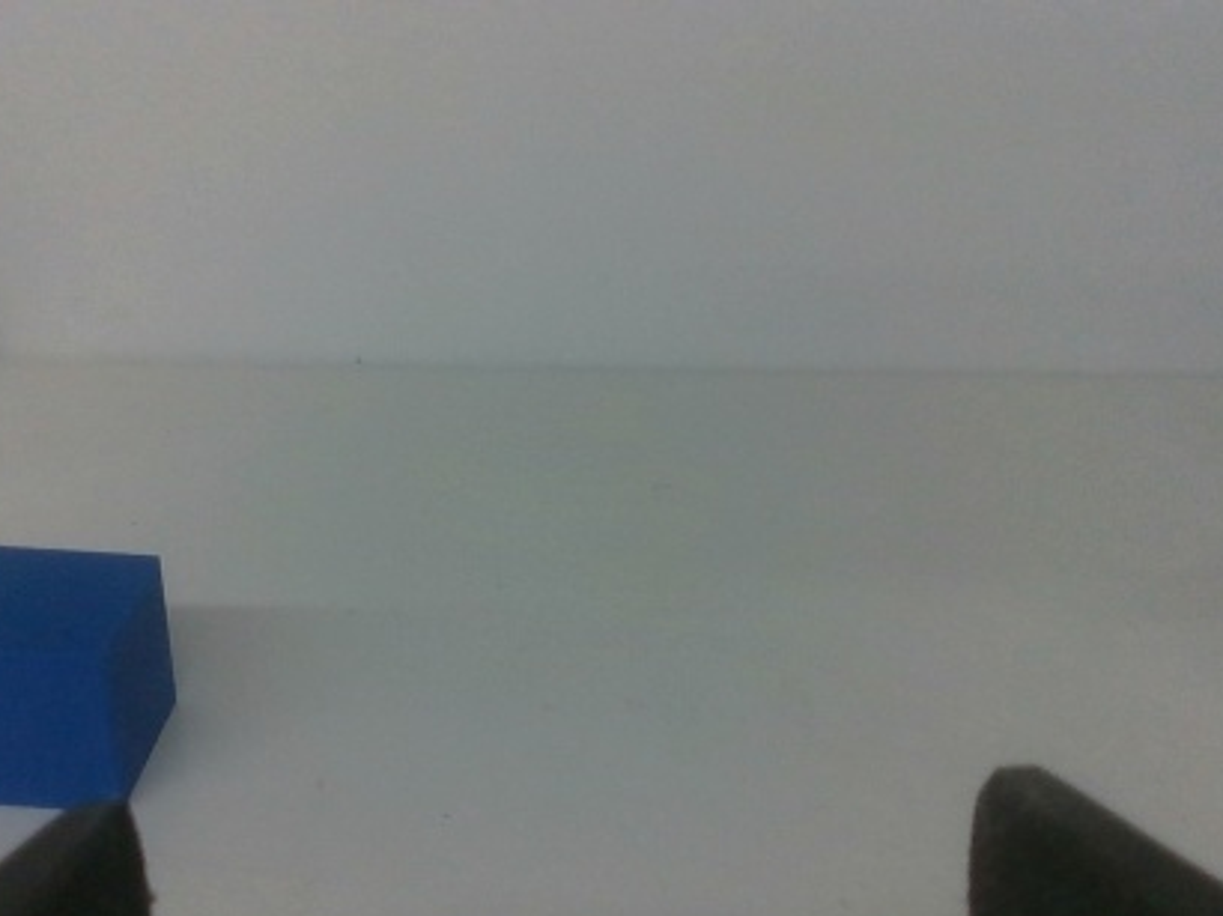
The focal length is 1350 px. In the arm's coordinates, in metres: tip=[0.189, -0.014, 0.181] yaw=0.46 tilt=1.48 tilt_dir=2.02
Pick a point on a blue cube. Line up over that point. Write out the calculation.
Blue cube: at (34, 645)
Spot straight below the gripper: below the picture
Offset right in the picture ≈ -0.124 m
Offset up in the picture ≈ 0.202 m
Picture right, in the arm's axes = (cos(yaw), sin(yaw)) = (cos(0.46), sin(0.46)) = (0.896, 0.444)
Picture up, in the arm's axes = (-sin(yaw), cos(yaw)) = (-0.444, 0.896)
Move = offset right × picture right + offset up × picture up = -0.124 × (0.896, 0.444) + 0.202 × (-0.444, 0.896) = (-0.201, 0.126) m
New position = tip + move = (0.189, -0.014) + (-0.201, 0.126) = (-0.012, 0.112) m
Distance to move = √((-0.201)² + 0.126²) = 0.237 m
Lined up already (within 0.02 m)? 0.237 ≥ 0.02, so no
